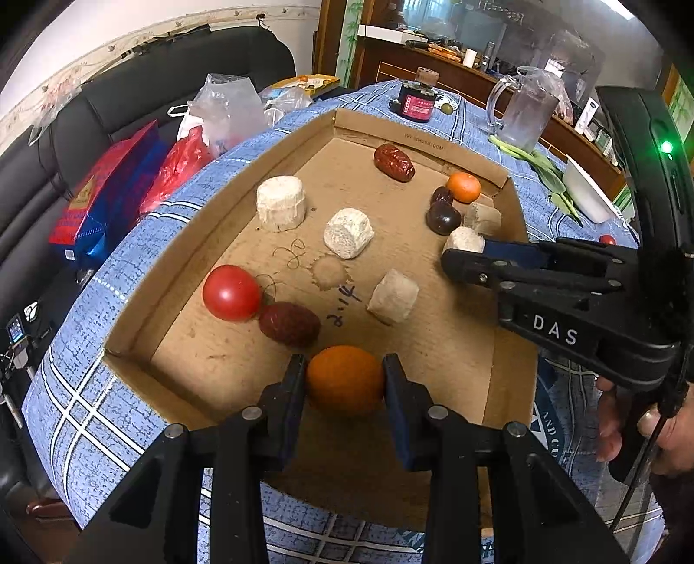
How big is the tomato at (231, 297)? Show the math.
True span ≈ 2.8 cm
Opposite edges: (225, 321), (241, 267)
Apparent span = √((241 - 225)² + (321 - 267)²) = 56 px
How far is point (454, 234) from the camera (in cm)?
16.1
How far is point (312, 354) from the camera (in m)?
0.136
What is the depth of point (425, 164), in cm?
25.6
